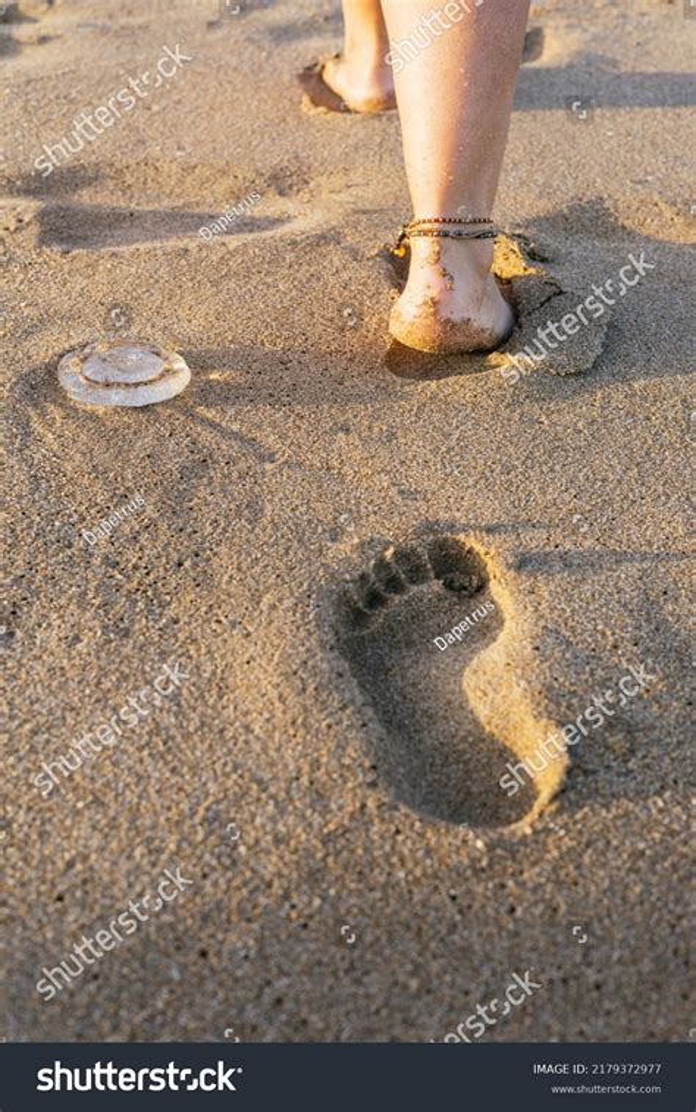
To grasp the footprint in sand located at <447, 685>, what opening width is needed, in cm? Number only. 9.3
